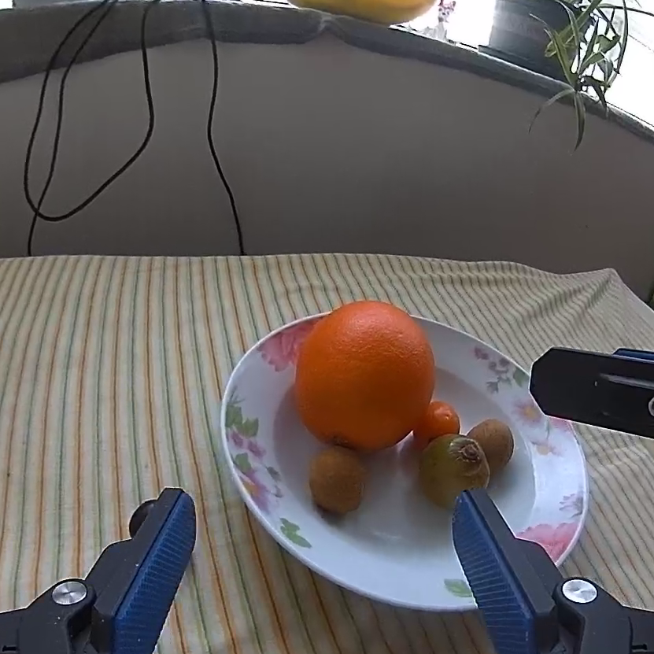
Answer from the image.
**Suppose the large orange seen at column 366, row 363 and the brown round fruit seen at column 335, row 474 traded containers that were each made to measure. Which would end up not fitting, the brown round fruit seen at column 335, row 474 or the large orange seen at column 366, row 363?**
The large orange

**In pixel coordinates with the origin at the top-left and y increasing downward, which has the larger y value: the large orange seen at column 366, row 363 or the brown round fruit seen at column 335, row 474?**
The brown round fruit

